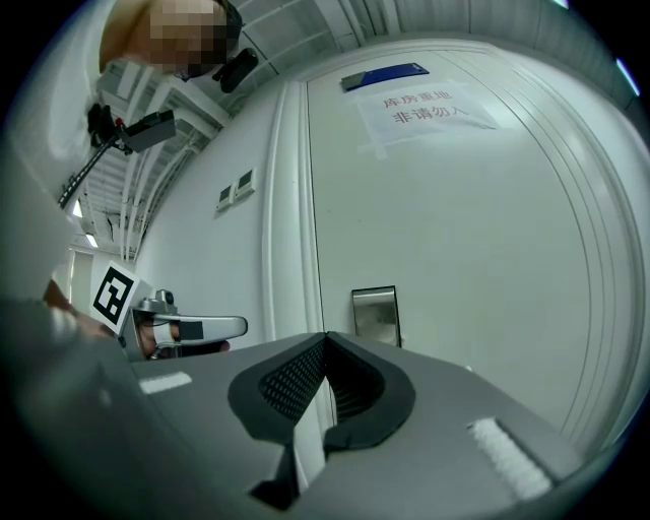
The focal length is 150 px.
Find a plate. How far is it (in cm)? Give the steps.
Position in the image: (376, 314)
Edge pixels: (353, 320), (399, 316)
Span in the image = √((399 - 353)² + (320 - 316)²) = 46 px
Actual span ≈ 6.8 cm
Depth = focal length × actual span / span in the image = 150 × 6.8 / 46 = 22.2 cm
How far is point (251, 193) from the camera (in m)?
0.392
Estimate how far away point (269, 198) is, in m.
0.318
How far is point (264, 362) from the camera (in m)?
0.064
